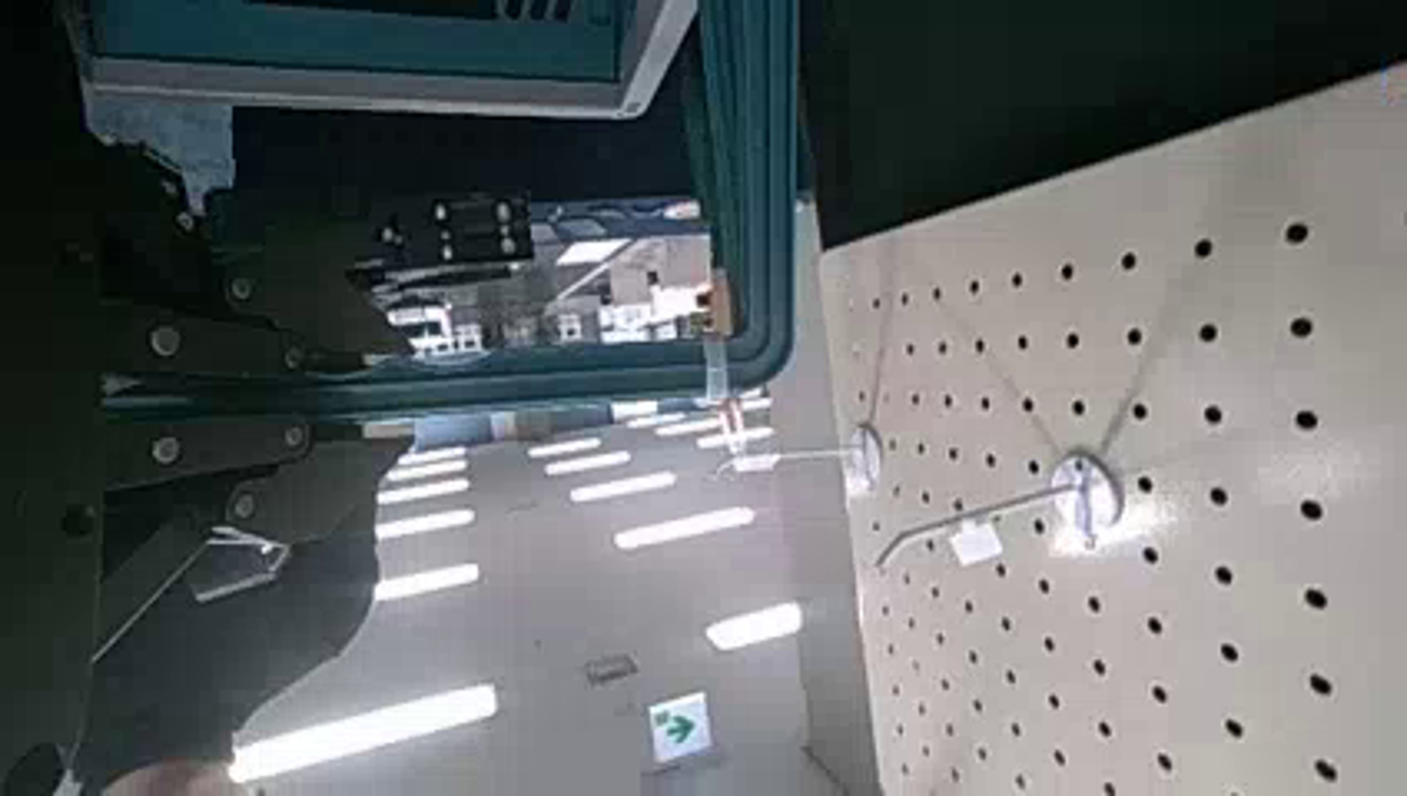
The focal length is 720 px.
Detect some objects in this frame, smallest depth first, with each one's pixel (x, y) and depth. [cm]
- white perforated pegboard: [1219, 313]; 24.2 cm
- metal pegboard hook: [1083, 485]; 30.4 cm

